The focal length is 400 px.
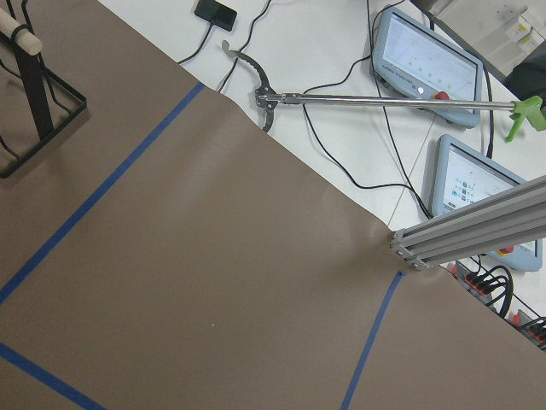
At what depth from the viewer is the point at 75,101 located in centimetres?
48.3

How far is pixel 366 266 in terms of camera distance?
581 mm

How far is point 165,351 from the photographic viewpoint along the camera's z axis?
0.441 metres

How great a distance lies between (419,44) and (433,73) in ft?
0.254

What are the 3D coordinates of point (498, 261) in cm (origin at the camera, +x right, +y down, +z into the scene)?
(48.1, 11.8, 84.2)

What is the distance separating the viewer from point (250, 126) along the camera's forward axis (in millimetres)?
578

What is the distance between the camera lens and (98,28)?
20.99 inches

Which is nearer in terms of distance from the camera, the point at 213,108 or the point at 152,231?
the point at 152,231

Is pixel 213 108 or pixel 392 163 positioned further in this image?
pixel 392 163

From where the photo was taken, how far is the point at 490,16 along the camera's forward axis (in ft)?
6.979

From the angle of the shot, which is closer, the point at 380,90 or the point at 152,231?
the point at 152,231

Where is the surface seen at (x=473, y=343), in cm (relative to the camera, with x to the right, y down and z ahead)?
(31.2, 21.3, 61.4)

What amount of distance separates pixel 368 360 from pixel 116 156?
0.422 metres

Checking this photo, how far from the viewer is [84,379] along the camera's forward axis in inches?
15.88

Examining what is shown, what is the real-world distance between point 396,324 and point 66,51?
57.8cm

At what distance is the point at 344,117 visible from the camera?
2.642 ft

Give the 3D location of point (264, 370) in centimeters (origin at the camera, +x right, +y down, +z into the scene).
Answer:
(-1.0, 19.7, 47.7)

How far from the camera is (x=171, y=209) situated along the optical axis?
49.4cm

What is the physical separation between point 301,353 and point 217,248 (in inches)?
6.69

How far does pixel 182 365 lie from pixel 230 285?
0.105 m

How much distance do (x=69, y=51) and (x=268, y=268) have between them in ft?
1.244

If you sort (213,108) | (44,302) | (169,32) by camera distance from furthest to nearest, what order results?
(169,32)
(213,108)
(44,302)

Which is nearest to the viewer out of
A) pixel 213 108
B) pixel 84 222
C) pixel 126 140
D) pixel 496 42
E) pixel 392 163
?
pixel 84 222
